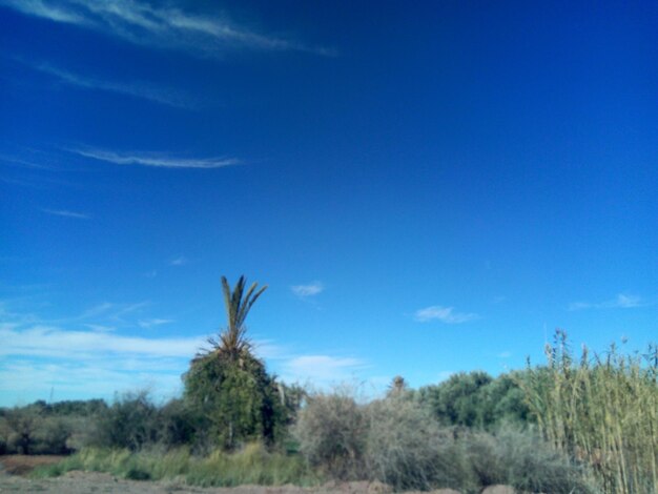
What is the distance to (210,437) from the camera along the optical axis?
22.9m

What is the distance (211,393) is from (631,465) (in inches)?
648

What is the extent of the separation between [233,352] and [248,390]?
89.7 inches

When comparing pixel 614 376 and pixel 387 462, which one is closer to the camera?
pixel 614 376

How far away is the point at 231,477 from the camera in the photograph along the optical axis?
17.2 metres

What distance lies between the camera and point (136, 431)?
22.5 m

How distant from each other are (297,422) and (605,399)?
9.06 m

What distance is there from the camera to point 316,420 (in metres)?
17.5

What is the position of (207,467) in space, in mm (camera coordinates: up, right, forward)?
(-6887, -3797, 18141)

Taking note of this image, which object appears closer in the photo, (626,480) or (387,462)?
(626,480)

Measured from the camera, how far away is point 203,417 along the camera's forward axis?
2355cm

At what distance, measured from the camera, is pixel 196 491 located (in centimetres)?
1473

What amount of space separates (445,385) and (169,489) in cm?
1806

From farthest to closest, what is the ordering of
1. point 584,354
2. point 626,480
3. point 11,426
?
point 11,426
point 584,354
point 626,480

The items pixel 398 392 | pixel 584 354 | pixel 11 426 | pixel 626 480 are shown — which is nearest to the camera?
pixel 626 480

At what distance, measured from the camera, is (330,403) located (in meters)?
17.8

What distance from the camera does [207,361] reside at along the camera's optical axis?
2502cm

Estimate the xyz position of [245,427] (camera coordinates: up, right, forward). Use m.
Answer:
(-7.13, -3.31, 22.95)

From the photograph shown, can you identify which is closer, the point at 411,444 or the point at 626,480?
the point at 626,480

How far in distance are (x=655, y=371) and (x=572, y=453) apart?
3.25 m

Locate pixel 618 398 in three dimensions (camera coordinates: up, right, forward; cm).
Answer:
(-338, 644, 1290)

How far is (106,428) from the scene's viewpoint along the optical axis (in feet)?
73.6

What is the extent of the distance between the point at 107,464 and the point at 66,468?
1215 mm
